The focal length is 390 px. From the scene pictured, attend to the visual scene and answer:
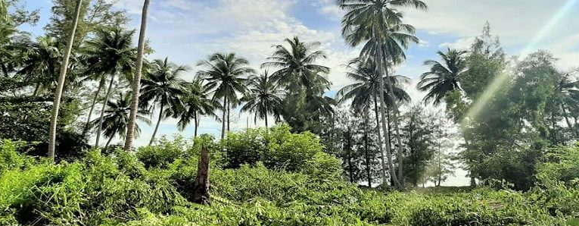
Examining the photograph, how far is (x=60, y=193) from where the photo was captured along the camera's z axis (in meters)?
4.12

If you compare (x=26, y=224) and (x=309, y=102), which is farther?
(x=309, y=102)

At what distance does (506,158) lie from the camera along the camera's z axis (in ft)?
64.6

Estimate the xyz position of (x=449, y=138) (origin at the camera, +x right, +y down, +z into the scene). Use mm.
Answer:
(12451, 1979, 30029)

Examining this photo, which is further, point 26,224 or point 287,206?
point 287,206

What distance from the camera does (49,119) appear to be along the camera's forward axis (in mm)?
17812

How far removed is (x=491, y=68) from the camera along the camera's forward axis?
21.4 m

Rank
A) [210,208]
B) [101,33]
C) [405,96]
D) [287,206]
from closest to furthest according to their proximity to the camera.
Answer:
1. [210,208]
2. [287,206]
3. [101,33]
4. [405,96]

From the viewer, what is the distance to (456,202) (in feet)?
20.5

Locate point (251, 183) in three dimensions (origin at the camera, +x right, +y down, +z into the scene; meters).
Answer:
(-0.87, 1.61, 8.90)

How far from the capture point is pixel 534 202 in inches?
253

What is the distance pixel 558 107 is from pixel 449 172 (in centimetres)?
850

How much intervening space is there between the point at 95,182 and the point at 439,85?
26431 millimetres

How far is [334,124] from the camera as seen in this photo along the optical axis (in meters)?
32.6

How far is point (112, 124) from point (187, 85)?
6.57m

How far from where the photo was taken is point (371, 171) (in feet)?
106

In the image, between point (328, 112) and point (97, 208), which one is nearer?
point (97, 208)

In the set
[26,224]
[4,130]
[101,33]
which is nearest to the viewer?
[26,224]

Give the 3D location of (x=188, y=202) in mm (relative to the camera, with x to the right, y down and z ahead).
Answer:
(-1651, 1460, 6368)

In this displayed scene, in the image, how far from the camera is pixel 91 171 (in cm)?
509

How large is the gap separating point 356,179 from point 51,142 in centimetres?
2411

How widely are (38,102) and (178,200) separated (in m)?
15.0

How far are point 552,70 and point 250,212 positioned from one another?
23385 millimetres
